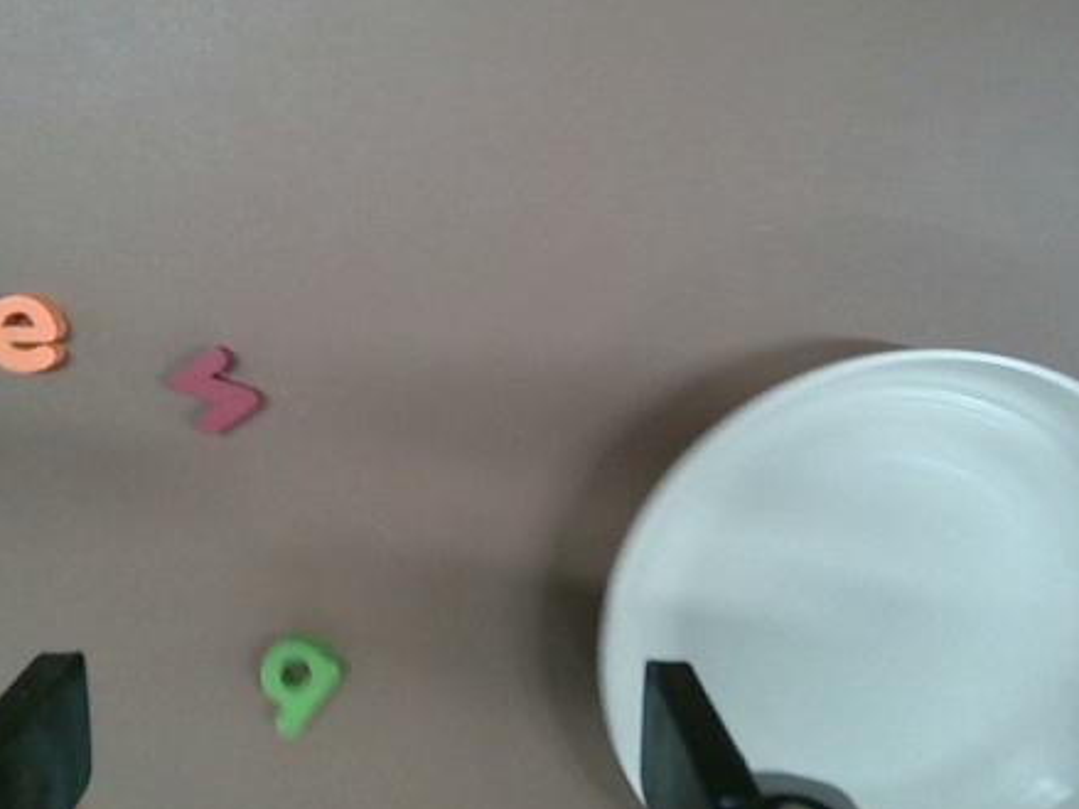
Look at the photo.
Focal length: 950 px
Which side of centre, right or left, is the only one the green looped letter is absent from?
right

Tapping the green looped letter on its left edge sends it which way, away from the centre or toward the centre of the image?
toward the centre

